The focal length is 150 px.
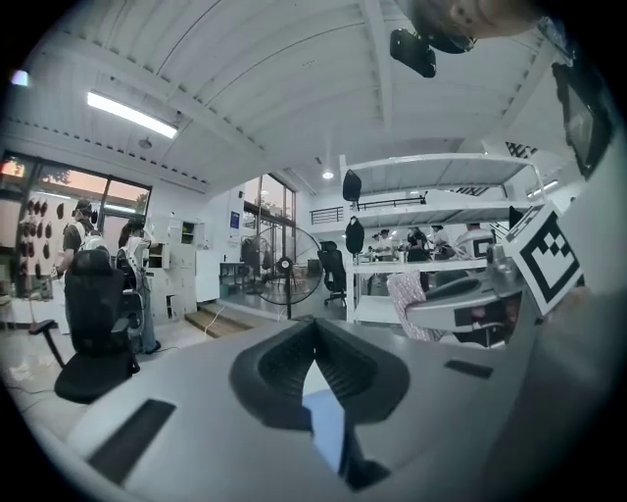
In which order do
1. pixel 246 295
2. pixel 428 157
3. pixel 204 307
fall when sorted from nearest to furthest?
pixel 428 157
pixel 204 307
pixel 246 295

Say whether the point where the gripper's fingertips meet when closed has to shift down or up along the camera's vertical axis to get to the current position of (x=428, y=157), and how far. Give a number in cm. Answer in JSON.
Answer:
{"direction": "up", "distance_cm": 76.5}

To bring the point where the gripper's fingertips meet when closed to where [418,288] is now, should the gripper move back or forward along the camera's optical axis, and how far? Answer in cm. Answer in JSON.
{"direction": "forward", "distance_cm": 5.0}

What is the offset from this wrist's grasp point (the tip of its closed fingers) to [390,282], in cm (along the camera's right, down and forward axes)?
(9.0, -1.0, 6.0)

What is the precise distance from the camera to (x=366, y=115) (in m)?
1.423

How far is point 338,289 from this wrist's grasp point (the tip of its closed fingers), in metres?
2.383

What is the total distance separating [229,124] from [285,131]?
0.790 meters

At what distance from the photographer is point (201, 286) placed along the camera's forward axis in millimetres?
2493

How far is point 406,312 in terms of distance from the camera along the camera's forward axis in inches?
5.83

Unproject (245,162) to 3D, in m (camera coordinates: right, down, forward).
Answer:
(-1.190, -1.534, 2.292)

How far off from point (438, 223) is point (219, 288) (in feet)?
12.885

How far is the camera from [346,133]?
1.771 meters

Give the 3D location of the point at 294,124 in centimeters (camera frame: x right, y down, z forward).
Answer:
(-23.8, -167.2, 163.9)

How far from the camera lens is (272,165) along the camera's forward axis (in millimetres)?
2304

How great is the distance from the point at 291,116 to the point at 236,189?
9.251ft

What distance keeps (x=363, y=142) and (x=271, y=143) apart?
55.94 inches

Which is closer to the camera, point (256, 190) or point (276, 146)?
point (276, 146)

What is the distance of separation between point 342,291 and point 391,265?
1498mm

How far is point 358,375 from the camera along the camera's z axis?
0.205 ft

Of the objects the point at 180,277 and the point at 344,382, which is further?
the point at 180,277

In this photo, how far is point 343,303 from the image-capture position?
257.3 centimetres

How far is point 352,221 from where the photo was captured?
3.569 ft

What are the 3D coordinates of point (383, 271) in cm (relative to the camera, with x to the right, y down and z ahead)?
(52.1, 16.8, 101.1)

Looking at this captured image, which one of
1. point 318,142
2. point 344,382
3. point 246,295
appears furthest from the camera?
point 246,295

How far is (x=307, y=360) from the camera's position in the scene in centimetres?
9.3

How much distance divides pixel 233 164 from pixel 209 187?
1.089 metres

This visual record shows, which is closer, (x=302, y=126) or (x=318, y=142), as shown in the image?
(x=302, y=126)
